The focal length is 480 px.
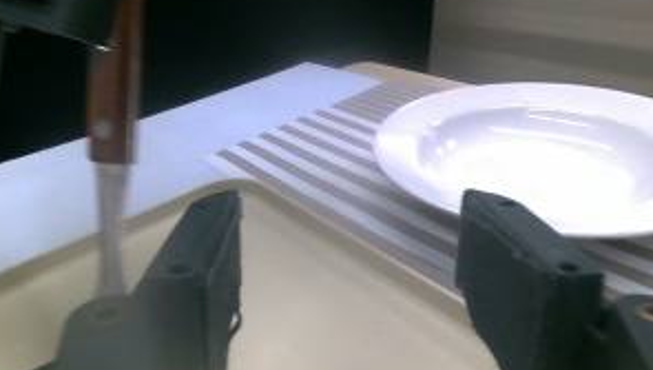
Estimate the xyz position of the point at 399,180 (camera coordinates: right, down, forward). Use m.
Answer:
(0.043, -0.002, 0.286)

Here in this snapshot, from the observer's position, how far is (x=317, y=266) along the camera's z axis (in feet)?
0.888

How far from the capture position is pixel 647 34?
4.102ft

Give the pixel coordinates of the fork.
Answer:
(113, 54)

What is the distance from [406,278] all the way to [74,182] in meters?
0.294

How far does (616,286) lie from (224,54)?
0.770 meters

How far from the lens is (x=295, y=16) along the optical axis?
0.975m

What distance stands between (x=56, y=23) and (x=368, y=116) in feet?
1.117

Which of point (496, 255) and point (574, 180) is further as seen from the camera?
point (574, 180)

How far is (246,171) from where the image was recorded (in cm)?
38.2

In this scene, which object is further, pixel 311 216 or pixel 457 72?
pixel 457 72

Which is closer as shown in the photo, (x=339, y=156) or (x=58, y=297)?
(x=58, y=297)

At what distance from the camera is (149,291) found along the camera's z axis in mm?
72

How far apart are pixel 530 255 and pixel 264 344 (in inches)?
6.81

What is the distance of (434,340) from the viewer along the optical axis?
8.62 inches

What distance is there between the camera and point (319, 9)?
101.8 cm

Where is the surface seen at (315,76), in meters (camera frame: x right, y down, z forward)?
(-0.014, -0.130, 0.580)

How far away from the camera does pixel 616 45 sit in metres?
1.300
